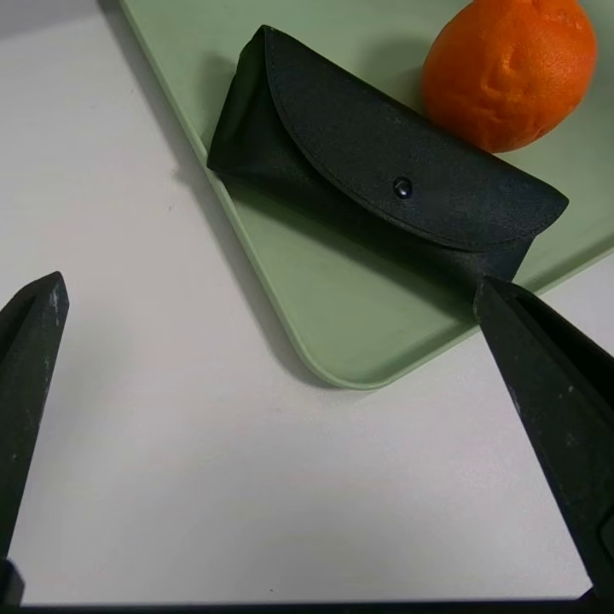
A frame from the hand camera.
Operator: I'd like to know the width of the black case at x=320, y=141. (Unit: centimeters) A rough figure will do. Number only.
Robot: 6
Operator: What is the real-world size of the black case at x=320, y=141 at its longest in centimeters? A rough figure will do. Number only.
Robot: 16
